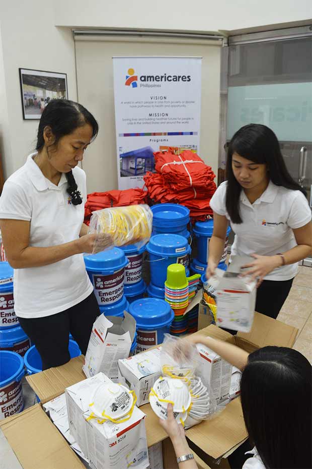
<question>Where along the depth axis is the framed photograph on wall, counting from the camera? No need to be exact. Reply in plain English.</question>
<answer>That's 4.5 m.</answer>
<question>Depth of the blue plastic bucket at x=107, y=275 from the viewer? No need to be exact. Reply in plain English.</question>
<answer>3.3 m from the camera.</answer>
<question>How far back from the lens is point x=305, y=170? No need to be exact. Reply in plain English.</question>
<answer>Around 5.4 m.</answer>
